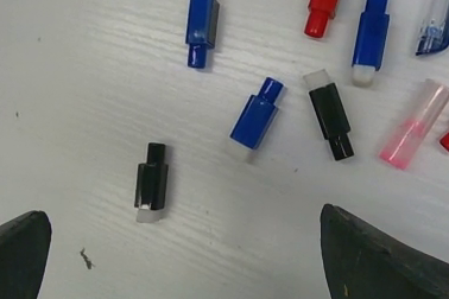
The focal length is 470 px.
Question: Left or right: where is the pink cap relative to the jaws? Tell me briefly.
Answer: Right, judging by the image.

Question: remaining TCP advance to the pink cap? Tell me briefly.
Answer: Close to 1.9 inches.

